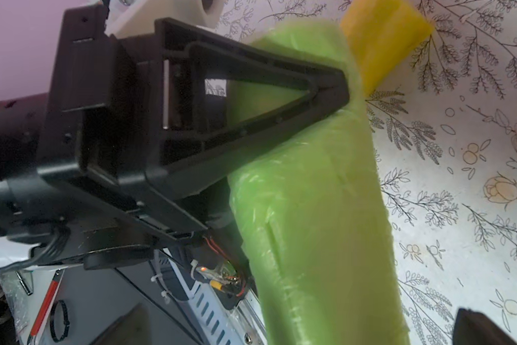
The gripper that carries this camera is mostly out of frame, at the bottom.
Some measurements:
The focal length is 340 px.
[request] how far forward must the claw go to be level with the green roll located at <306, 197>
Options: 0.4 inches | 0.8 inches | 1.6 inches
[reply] 1.6 inches
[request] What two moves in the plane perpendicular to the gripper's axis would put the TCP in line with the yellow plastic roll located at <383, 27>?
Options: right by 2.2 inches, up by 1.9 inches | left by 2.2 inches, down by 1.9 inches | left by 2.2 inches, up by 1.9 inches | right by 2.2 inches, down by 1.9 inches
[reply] right by 2.2 inches, up by 1.9 inches
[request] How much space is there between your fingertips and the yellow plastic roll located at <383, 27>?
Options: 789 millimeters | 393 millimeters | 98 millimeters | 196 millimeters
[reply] 196 millimeters
